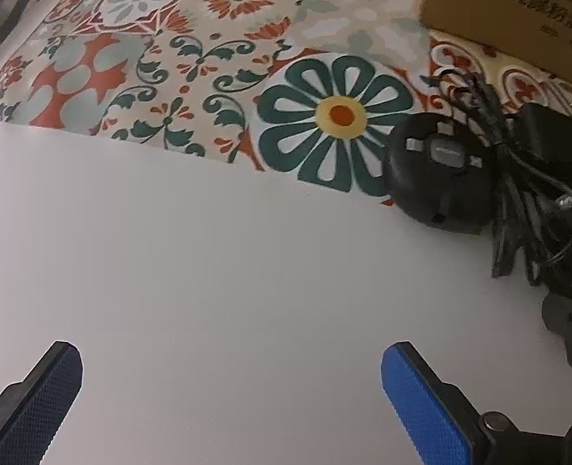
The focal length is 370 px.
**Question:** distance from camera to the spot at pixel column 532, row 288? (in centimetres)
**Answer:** 14.9 centimetres

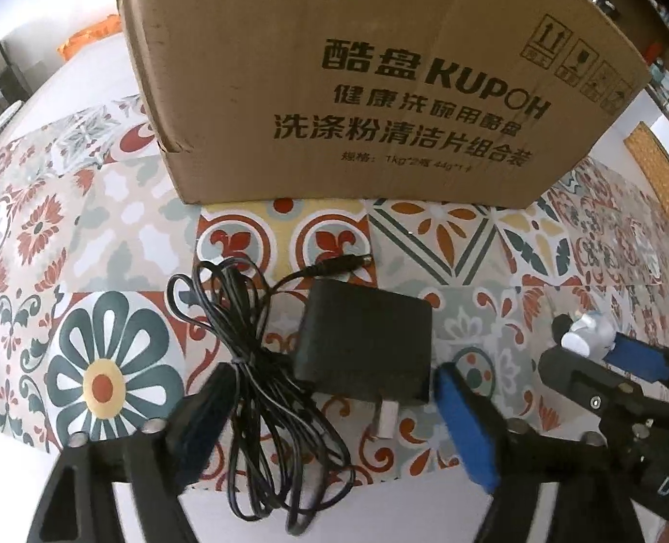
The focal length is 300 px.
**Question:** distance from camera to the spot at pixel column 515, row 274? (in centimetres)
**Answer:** 16.4 centimetres

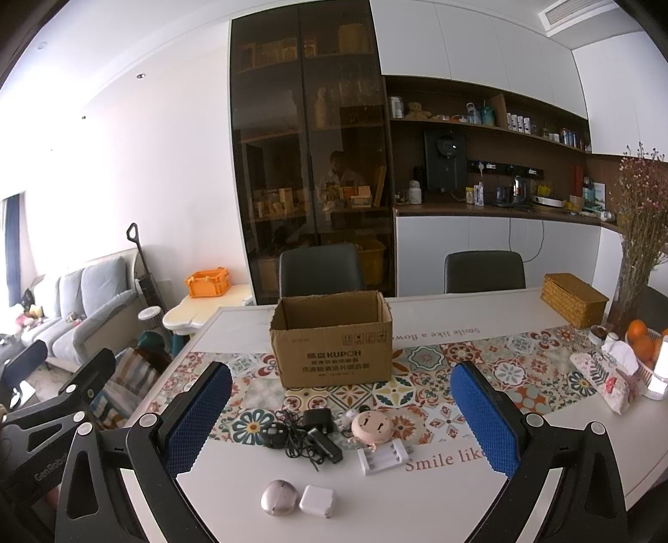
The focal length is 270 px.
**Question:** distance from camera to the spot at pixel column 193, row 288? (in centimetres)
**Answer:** 171.6 centimetres

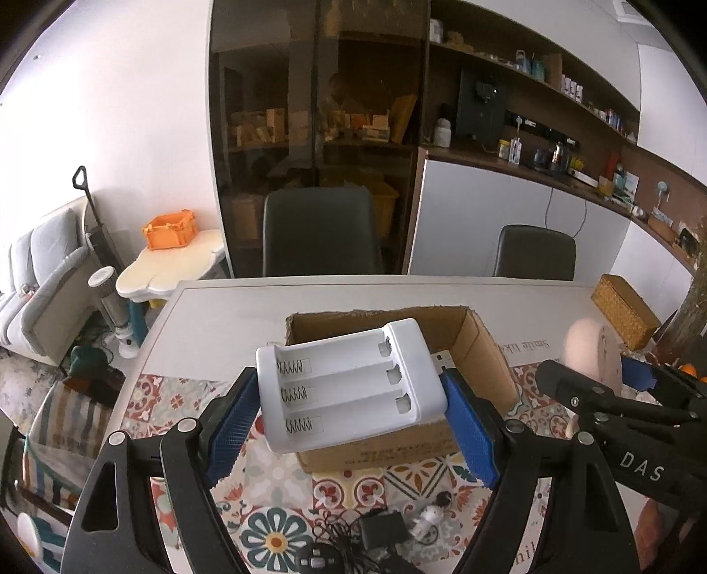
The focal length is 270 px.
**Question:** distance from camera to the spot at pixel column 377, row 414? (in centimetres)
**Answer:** 10.1 centimetres

